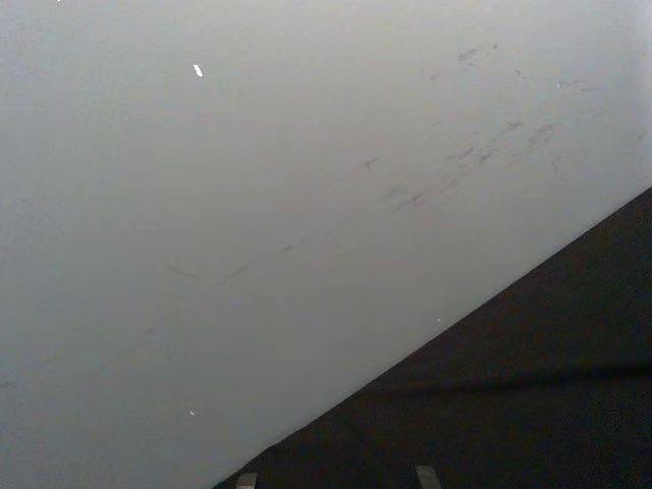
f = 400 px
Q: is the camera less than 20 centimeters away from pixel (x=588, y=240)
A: No.
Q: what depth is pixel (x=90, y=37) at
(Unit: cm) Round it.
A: Looks like 30 centimeters.
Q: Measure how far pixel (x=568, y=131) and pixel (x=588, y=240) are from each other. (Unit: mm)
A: Somewhere around 138 millimeters.
